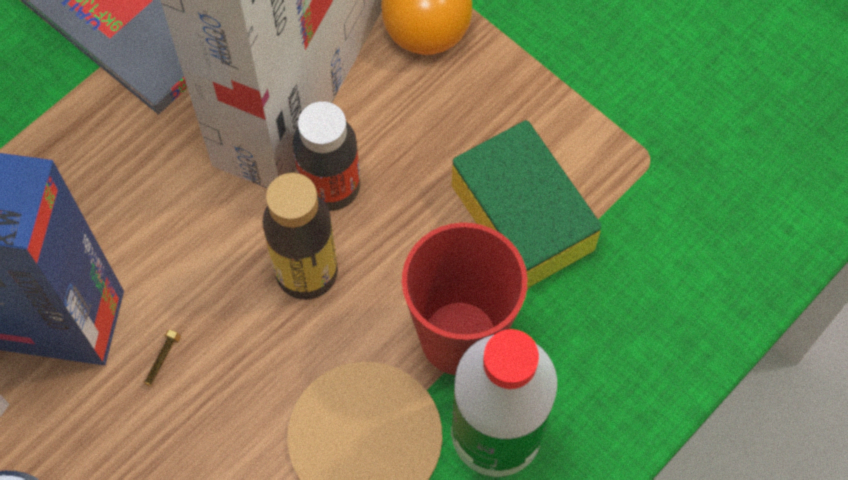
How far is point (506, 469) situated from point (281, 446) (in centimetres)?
14.5

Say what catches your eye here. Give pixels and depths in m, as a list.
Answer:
- bolt [162, 355]: 0.898 m

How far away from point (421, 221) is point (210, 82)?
0.187 m

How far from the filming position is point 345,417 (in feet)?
2.902

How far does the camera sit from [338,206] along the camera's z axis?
942mm

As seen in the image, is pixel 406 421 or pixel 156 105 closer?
pixel 406 421

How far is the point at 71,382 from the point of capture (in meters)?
0.897

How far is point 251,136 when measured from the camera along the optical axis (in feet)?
2.897

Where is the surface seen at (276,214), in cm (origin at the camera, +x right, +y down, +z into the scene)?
(-8.8, -1.5, 81.5)

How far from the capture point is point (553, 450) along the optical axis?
2.891 feet

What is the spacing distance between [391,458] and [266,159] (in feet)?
0.696

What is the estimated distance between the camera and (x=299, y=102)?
903 millimetres

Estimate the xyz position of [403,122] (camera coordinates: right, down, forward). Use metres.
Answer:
(-0.015, -0.083, 0.975)

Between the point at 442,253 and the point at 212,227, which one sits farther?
the point at 212,227

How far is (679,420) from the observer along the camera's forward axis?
35.01 inches

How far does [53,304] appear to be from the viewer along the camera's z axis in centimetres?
79.9

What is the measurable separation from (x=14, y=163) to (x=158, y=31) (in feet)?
0.887
